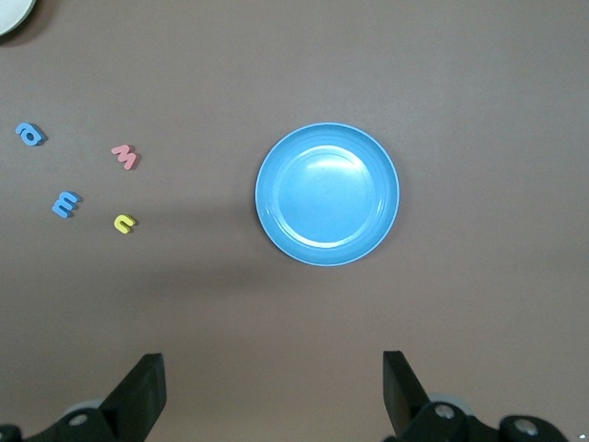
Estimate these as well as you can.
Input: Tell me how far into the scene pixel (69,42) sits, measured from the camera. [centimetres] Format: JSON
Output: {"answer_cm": 50.4}
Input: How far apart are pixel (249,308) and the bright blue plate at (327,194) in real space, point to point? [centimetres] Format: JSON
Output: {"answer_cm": 20.7}
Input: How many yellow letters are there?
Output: There is one yellow letter.
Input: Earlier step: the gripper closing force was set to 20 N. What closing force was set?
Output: The closing force was set to 20 N.
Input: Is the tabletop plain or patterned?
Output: The tabletop is plain, with no printed pattern.
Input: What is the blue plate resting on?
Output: The grey-brown tabletop
